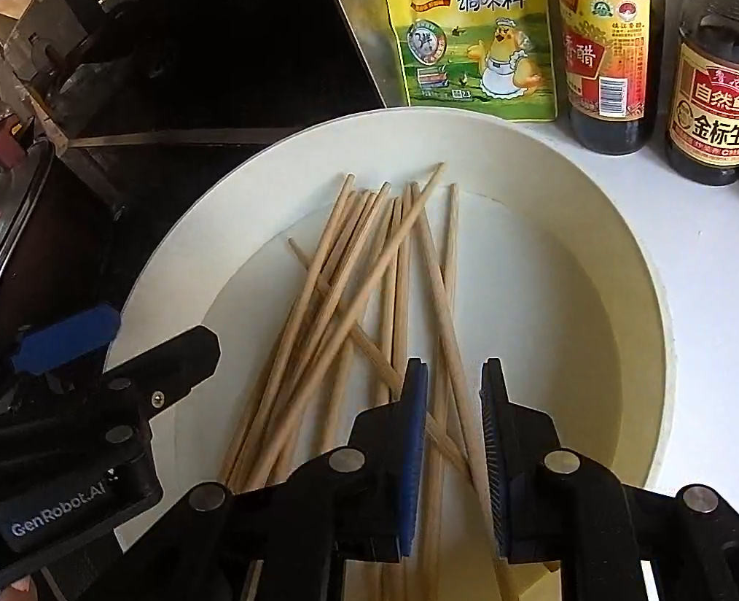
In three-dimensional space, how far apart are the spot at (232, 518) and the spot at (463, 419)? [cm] Estimated: 14.0 centimeters.
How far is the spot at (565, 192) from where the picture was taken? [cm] Maybe 19.2 centimeters.
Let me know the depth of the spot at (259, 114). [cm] 39.7 centimeters or so.
